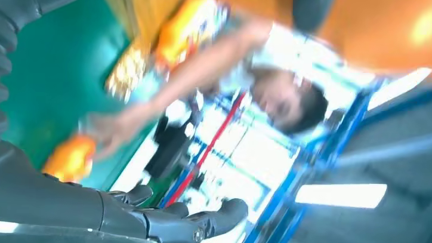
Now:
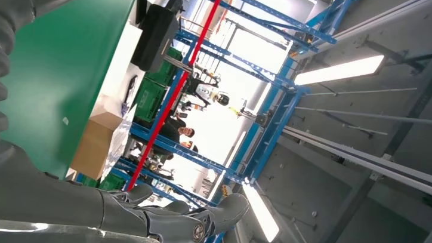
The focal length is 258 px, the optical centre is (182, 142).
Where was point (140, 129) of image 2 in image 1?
hidden
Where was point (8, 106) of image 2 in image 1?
hidden
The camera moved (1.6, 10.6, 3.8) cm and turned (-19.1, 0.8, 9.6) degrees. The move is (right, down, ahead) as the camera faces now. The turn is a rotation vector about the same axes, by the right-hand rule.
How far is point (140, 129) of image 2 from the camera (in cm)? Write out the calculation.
Match in image 1: hidden, so can't triangulate
Estimated depth ~ 290.0 cm
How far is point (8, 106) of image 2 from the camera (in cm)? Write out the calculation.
Match in image 1: hidden, so can't triangulate
Estimated depth ~ 53.1 cm
